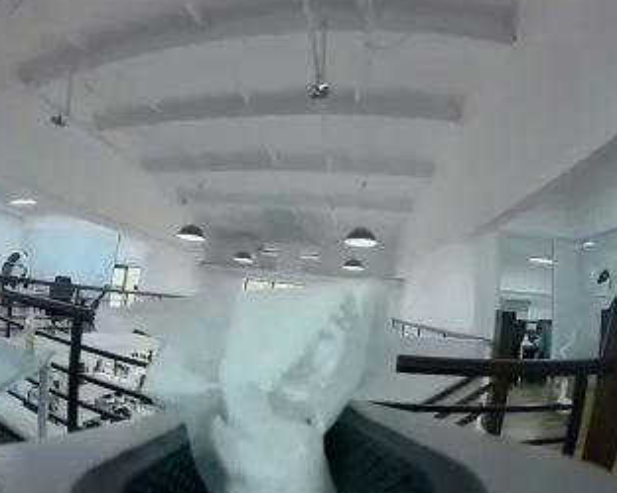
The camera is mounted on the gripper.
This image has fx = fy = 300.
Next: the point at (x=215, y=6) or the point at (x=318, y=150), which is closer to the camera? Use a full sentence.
Looking at the point at (x=215, y=6) and the point at (x=318, y=150), what sits nearer the lens is the point at (x=215, y=6).
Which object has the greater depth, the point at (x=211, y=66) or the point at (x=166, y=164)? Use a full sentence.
Comparing the point at (x=211, y=66) with the point at (x=166, y=164), the object at greater depth is the point at (x=166, y=164).
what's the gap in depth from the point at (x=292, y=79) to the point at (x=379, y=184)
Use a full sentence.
Along the optical axis, the point at (x=379, y=184) lies beyond the point at (x=292, y=79) by 2.21 m.
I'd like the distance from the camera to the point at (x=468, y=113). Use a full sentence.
The camera sees the point at (x=468, y=113) at a depth of 3.11 m.
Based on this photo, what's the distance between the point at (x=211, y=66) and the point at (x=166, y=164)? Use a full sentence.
The point at (x=211, y=66) and the point at (x=166, y=164) sit about 2.66 m from each other.
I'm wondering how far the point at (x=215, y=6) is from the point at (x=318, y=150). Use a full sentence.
Measured in 3D, the distance from the point at (x=318, y=150) to the point at (x=215, y=6) is 2.81 m.
